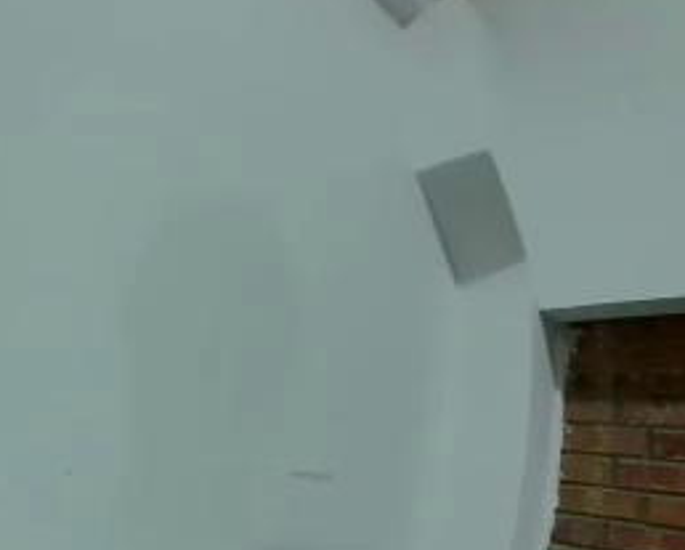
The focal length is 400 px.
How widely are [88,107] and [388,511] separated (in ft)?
2.16

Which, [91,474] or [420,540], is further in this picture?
[420,540]

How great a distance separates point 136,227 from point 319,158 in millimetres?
321

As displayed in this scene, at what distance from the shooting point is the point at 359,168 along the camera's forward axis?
0.68 meters

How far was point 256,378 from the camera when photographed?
1.365ft

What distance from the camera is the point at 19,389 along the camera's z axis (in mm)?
223

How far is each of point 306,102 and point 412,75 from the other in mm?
443

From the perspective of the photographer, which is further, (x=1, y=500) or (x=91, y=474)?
(x=91, y=474)

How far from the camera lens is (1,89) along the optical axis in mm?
270

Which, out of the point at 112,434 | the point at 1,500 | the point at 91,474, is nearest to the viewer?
the point at 1,500

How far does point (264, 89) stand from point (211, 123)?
129 millimetres

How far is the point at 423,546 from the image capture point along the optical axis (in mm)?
654

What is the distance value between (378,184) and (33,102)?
52.9 cm

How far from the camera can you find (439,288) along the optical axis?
2.701ft

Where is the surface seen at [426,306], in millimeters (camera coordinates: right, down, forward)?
(148, 53, 764)

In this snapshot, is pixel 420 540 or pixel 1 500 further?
pixel 420 540

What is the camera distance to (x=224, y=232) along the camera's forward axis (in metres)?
0.43

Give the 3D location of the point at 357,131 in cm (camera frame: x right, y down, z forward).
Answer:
(3.1, -23.4, 70.9)

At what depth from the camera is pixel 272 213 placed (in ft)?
1.62

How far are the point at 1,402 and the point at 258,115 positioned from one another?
0.45 m

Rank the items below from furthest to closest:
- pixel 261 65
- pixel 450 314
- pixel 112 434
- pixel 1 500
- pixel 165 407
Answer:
pixel 450 314
pixel 261 65
pixel 165 407
pixel 112 434
pixel 1 500

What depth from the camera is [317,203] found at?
57.0 cm

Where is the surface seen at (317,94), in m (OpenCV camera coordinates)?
(-0.025, -0.277, 0.644)
